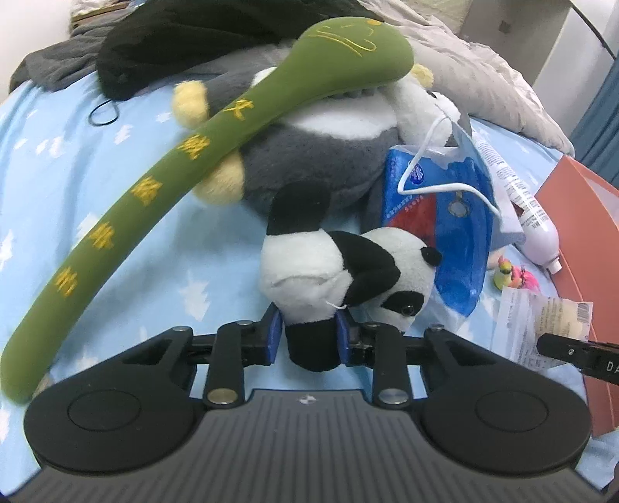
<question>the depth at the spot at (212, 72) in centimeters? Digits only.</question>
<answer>38.1</answer>
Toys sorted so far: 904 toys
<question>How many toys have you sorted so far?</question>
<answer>I have sorted 904 toys so far.</answer>
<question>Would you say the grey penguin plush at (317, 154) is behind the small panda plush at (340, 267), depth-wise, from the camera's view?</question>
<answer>yep</answer>
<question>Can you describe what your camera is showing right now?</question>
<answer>My gripper is in front of a small black-and-white panda plush on a light blue patterned bed sheet, with a long green plush stick, a large grey and white plush and various packets and other items around it.</answer>
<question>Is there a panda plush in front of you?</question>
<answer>Yes, there is a black-and-white panda plush right by my gripper's jaws.</answer>
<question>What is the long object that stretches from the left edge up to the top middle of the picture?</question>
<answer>It is a long green plush stick with yellow markings on it.</answer>
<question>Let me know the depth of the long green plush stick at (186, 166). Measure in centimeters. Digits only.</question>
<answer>15.1</answer>
